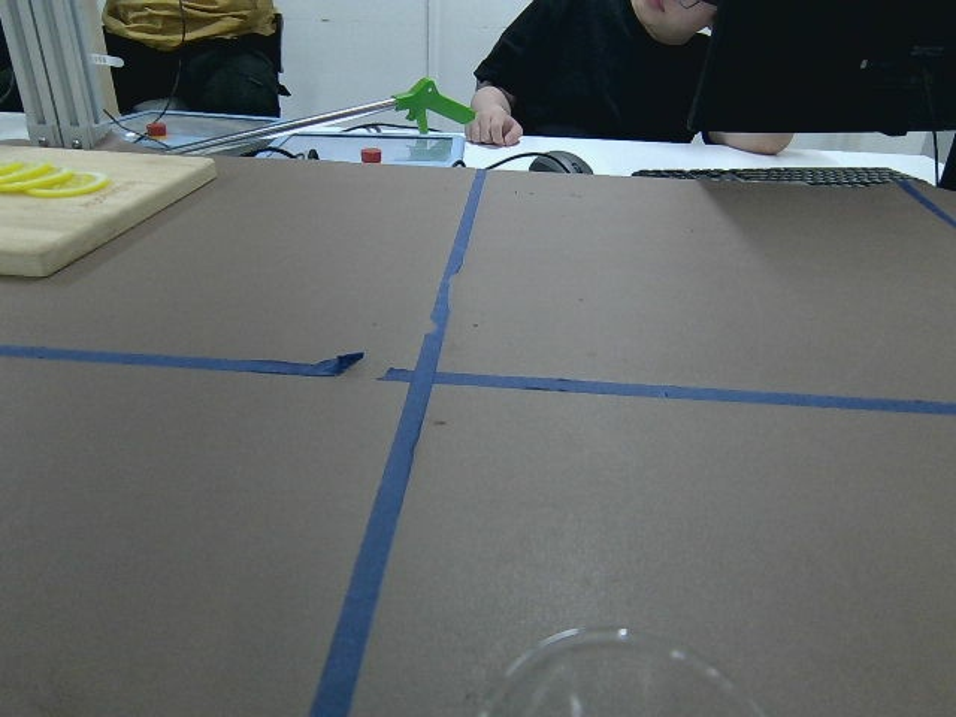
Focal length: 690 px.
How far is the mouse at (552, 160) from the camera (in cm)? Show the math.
Actual span ≈ 7.6 cm
Endpoints: (534, 160), (585, 162)
Apparent span = √((585 - 534)² + (162 - 160)²) = 51 px
Depth = focal length × actual span / apparent span = 690 × 7.6 / 51 = 102.8 cm
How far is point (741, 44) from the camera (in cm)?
66.6
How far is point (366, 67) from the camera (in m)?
2.40
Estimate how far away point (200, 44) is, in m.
1.58
